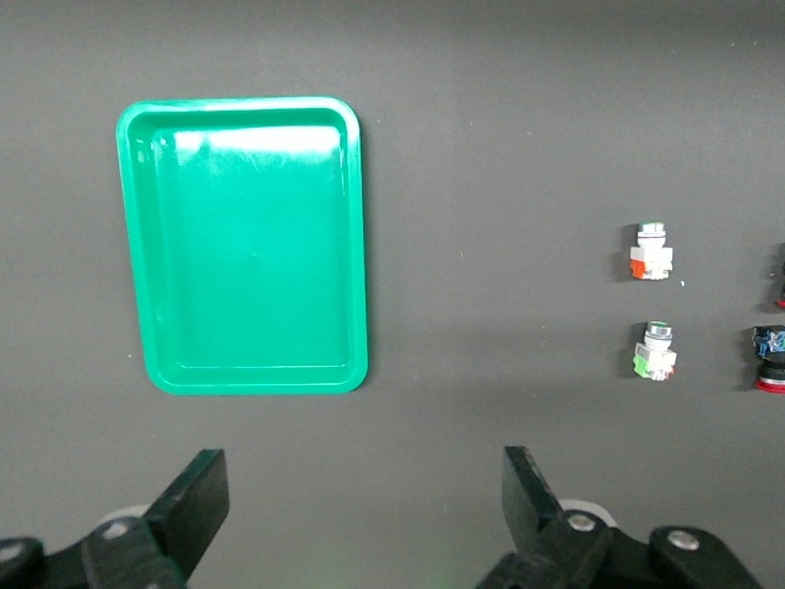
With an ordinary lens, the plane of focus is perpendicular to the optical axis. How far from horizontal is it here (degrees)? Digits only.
11

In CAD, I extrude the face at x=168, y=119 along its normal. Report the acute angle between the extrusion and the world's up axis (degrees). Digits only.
53

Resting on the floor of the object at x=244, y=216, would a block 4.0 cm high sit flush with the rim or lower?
no

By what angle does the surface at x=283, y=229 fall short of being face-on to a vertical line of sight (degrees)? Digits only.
0

